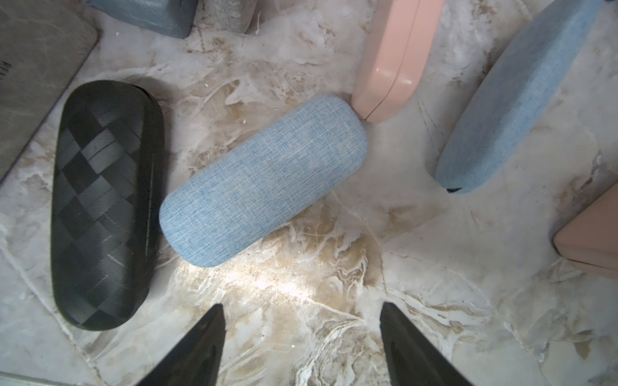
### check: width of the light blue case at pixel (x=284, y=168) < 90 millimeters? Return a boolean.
True

